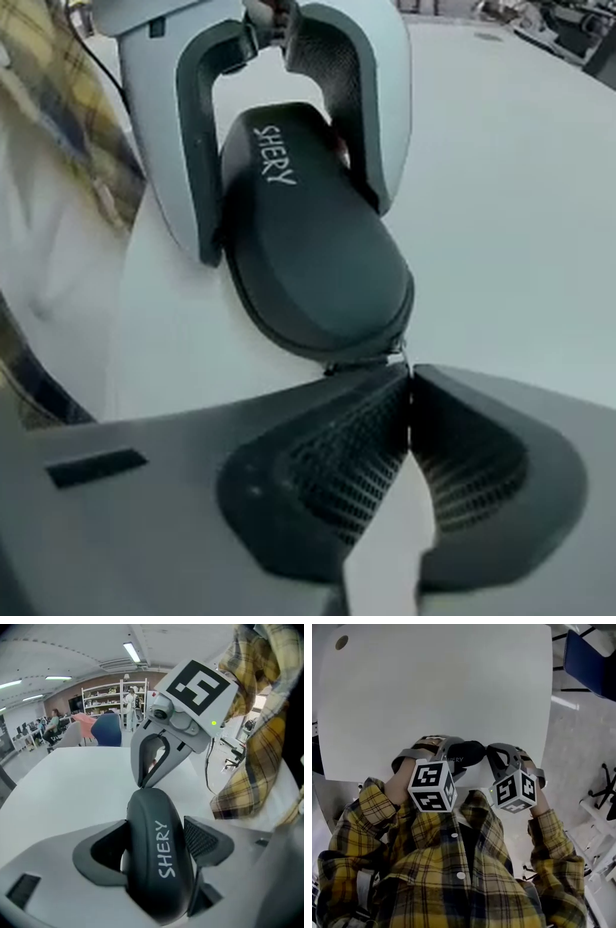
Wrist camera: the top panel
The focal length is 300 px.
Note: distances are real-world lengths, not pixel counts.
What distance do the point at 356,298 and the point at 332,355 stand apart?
21 millimetres

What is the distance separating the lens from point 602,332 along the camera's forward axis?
0.421ft

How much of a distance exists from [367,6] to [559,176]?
220 millimetres

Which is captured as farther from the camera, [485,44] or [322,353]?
[485,44]

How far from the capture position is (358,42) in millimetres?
89

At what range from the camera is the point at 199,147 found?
107 millimetres

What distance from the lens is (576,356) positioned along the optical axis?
0.130 m

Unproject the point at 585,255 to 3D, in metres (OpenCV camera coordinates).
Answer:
(0.188, -0.025, 0.149)

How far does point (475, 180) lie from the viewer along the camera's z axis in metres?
0.196

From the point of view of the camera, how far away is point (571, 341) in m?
0.134

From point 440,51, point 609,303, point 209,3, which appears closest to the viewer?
point 209,3

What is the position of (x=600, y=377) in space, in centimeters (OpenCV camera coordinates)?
(15.3, 5.1, 12.0)

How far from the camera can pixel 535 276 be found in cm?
15.5

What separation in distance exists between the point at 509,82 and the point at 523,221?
0.261 metres

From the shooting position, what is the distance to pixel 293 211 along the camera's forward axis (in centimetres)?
11.5

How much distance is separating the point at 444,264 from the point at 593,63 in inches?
31.24

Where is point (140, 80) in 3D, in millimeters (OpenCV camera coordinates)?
(-68, -75, 91)

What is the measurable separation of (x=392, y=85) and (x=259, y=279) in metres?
0.094

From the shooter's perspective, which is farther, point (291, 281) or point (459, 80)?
point (459, 80)

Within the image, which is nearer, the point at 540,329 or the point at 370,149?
the point at 370,149

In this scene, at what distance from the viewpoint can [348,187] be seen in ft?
0.399

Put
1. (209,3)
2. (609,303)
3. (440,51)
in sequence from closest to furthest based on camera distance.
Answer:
1. (209,3)
2. (609,303)
3. (440,51)

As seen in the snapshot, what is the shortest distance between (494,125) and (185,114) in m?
0.283
